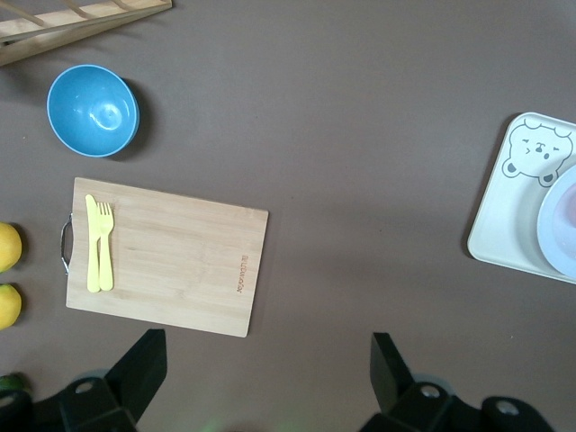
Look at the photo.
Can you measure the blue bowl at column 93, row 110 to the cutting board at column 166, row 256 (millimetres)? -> 265 millimetres
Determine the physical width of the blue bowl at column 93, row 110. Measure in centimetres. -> 13.2 centimetres
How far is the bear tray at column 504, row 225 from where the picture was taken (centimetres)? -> 62.3 centimetres
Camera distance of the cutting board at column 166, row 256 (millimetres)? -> 610 millimetres
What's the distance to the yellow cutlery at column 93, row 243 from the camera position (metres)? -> 0.596 metres
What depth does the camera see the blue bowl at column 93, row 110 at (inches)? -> 21.9 inches
